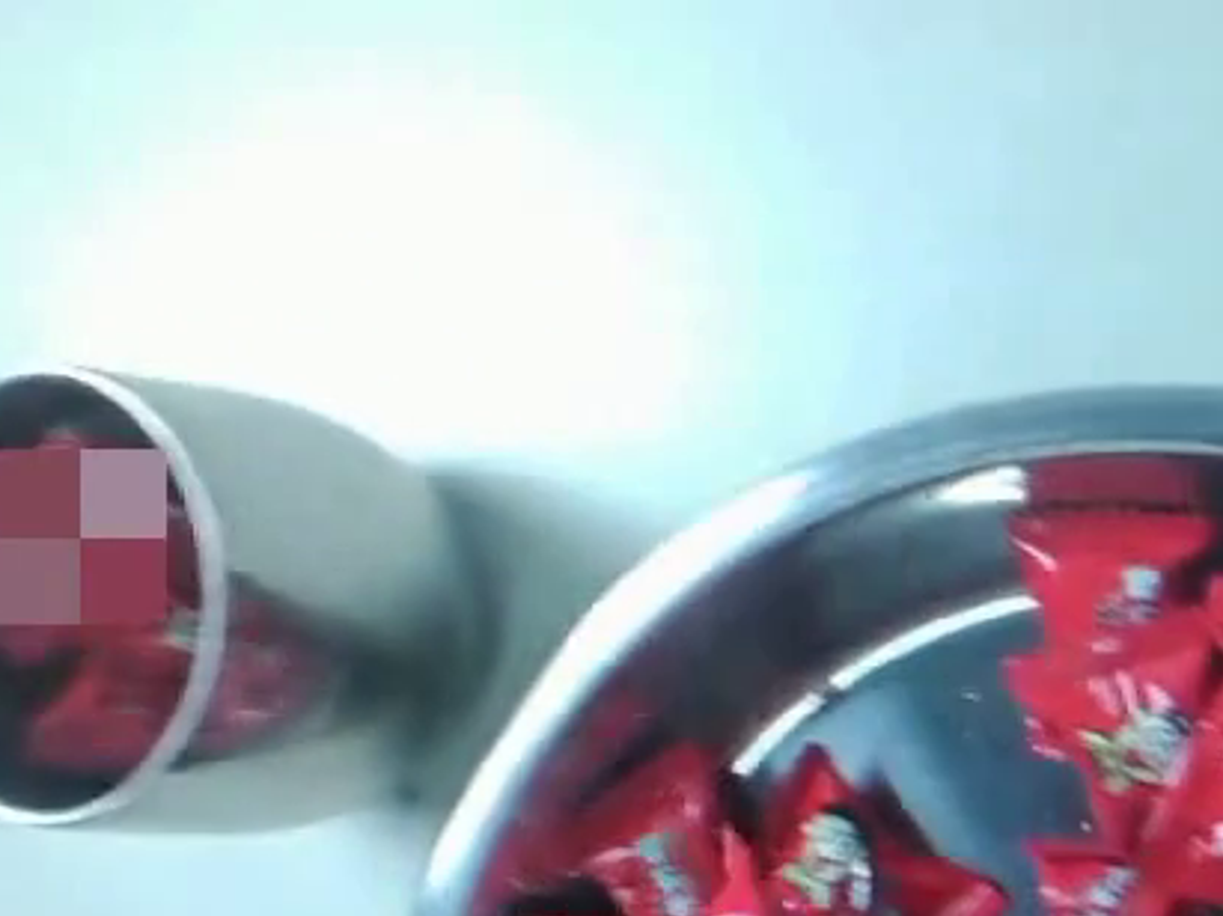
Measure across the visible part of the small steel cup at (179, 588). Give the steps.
Physical span: about 6.5 cm
Opposite edges: (173, 828), (185, 385)
Apparent span = sqrt((185 - 173)^2 + (828 - 385)^2) = 443 px
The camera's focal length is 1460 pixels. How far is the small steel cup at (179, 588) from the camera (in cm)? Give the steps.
Depth = focal length * physical span / apparent span = 1460 * 6.5 / 443 = 21.4 cm
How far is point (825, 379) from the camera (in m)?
0.246
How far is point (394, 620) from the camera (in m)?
0.238
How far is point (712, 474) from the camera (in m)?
0.254
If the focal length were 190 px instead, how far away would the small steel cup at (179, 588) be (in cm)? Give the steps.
Depth = focal length * physical span / apparent span = 190 * 6.5 / 443 = 2.8 cm
